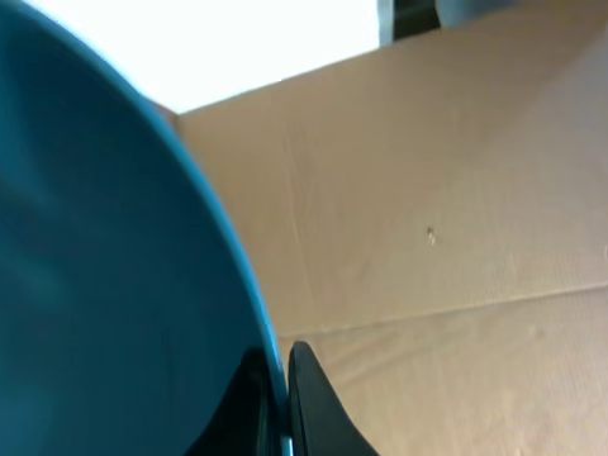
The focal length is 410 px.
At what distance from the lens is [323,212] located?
0.652 m

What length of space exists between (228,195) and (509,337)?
1.554ft

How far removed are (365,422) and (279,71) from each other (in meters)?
0.557

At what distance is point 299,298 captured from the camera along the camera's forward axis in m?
0.660

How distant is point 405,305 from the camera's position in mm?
623

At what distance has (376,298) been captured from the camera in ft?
2.075

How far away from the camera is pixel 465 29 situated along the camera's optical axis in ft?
1.996

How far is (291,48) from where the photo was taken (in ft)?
1.894

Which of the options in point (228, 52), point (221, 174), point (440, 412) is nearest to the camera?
point (228, 52)

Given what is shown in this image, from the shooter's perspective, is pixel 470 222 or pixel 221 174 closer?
pixel 470 222

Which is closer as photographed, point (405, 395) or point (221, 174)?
point (405, 395)

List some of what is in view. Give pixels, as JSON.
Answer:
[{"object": "dark-blue plate", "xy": [29, 255]}]

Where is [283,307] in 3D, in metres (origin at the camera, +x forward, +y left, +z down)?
(0.666, 0.035, 0.128)

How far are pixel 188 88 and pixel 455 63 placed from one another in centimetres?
39.8

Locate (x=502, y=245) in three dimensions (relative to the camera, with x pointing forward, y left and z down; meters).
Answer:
(0.594, -0.277, 0.024)

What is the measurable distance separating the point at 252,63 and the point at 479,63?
1.072 feet

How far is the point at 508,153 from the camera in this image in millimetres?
594

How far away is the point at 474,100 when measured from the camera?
0.605 meters
